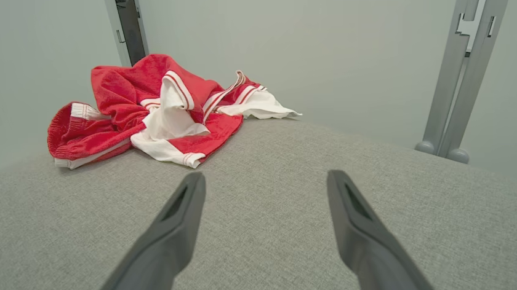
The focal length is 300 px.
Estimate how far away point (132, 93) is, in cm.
43.4
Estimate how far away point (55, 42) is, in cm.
77.2
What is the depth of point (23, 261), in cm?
26.8
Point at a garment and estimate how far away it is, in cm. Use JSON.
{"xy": [168, 113], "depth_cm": 38.4}
